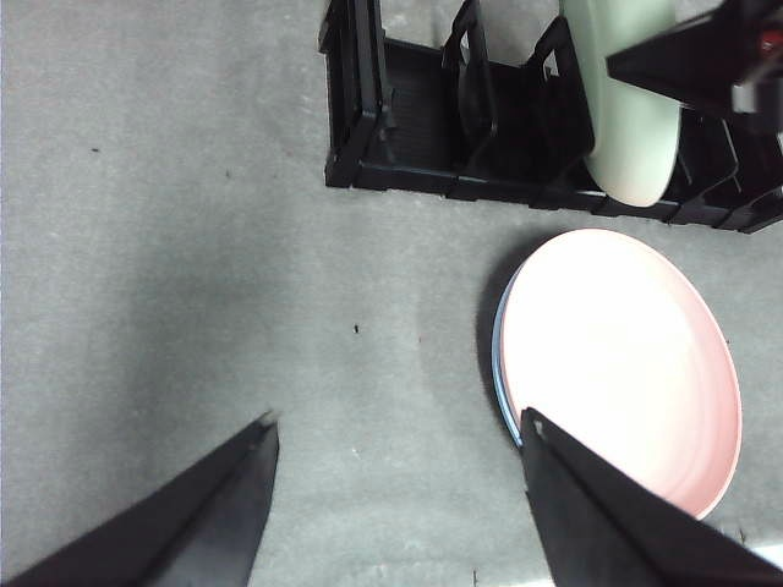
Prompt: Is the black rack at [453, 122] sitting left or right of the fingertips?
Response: Right

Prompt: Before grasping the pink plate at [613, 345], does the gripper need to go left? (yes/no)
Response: No

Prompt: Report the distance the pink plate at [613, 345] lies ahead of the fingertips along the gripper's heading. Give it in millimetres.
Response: 261 millimetres

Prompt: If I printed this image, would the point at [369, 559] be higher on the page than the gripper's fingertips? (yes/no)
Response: No

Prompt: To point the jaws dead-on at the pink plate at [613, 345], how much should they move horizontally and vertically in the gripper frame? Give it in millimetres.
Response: Right 153 millimetres; down 105 millimetres

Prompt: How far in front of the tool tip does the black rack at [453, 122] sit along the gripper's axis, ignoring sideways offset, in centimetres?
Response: 31.1 centimetres

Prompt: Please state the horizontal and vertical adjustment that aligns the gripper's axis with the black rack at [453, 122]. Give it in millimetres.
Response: Right 37 millimetres; up 47 millimetres

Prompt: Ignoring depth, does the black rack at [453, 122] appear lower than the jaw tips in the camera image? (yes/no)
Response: No

